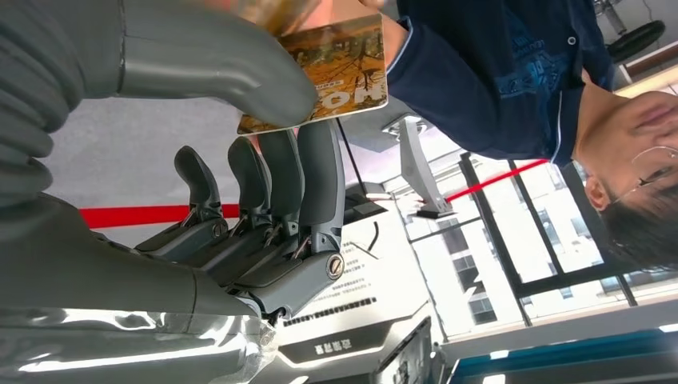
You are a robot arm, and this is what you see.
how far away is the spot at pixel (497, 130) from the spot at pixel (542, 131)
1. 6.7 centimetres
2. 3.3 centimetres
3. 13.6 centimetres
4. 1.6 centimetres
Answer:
1
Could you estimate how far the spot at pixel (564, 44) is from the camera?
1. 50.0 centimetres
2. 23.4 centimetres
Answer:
1
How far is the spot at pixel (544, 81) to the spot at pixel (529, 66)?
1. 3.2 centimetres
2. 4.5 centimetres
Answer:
1
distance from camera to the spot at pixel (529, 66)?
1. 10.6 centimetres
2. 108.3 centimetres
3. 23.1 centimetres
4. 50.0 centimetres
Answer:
4
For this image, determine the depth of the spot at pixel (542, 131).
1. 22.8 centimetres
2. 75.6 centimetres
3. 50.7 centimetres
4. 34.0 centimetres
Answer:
3
